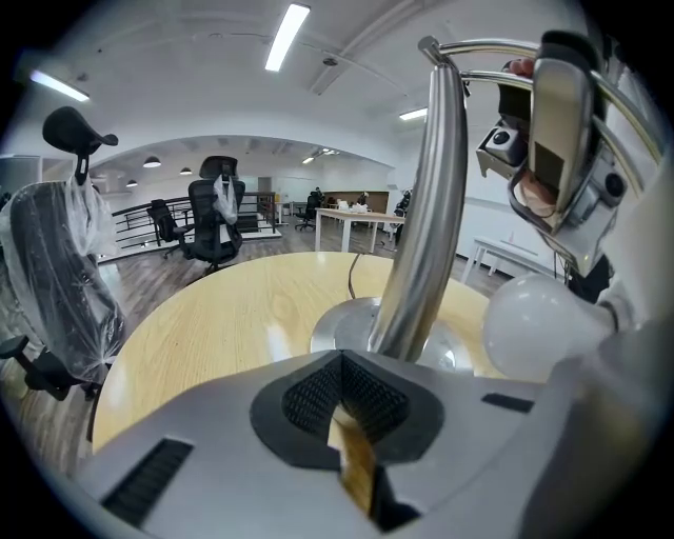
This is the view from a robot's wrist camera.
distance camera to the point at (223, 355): 0.132 m
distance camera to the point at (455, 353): 0.120 m
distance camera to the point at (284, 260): 0.369 m
